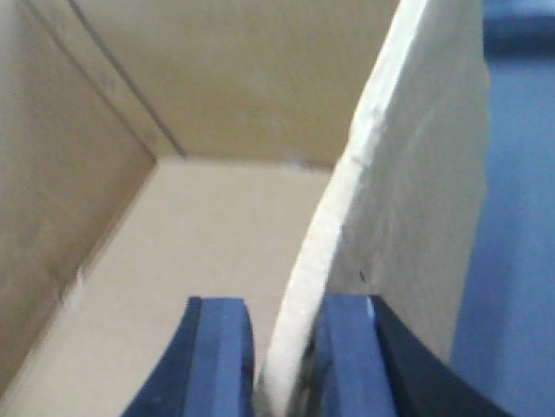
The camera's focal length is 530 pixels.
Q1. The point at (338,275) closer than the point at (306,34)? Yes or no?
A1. Yes.

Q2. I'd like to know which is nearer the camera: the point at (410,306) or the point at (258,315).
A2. I'd say the point at (410,306).

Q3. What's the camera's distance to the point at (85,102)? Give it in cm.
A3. About 41.3 cm from the camera.

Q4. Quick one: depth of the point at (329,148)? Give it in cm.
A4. That's 39.1 cm.

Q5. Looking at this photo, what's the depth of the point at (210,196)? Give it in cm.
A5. Depth: 42.6 cm.

